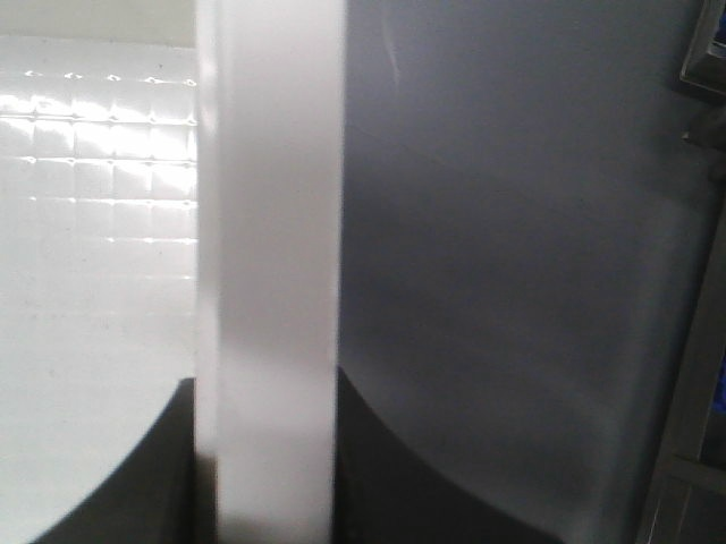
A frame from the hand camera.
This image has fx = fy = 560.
(1) What's the difference between how far point (594, 350) is and how far point (120, 316) is from the camera?
Solution: Relative to point (120, 316), point (594, 350) is further back by 90.8 cm.
